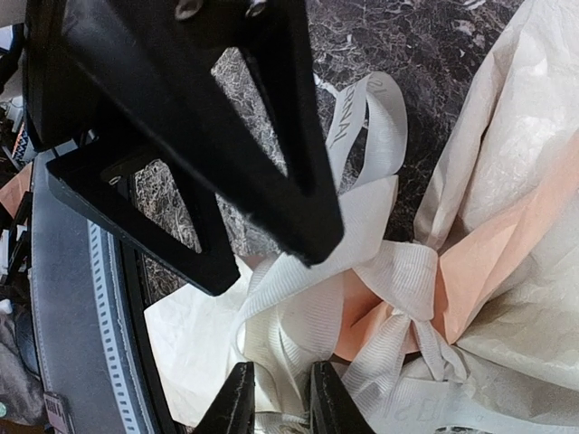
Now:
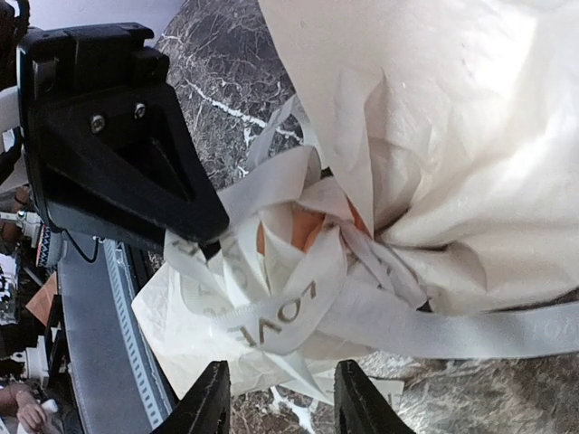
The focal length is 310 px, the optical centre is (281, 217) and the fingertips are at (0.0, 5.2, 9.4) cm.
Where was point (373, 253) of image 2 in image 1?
[440, 355]
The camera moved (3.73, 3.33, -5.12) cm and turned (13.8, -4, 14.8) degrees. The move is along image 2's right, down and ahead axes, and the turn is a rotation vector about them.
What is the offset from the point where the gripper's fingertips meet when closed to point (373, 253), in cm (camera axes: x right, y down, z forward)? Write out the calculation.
Same point in image 1: (440, 355)
Lens distortion: too large to triangulate
Depth by eye ≈ 12.6 cm
Right of the camera ≈ 3.9 cm
Down from the camera ≈ 1.5 cm
Offset = (right, down, depth) - fingertips = (3.9, 1.5, 12.6) - (0.0, 5.2, 9.4) = (3.9, -3.7, 3.2) cm
If I closed now, would that point be between the fingertips? no
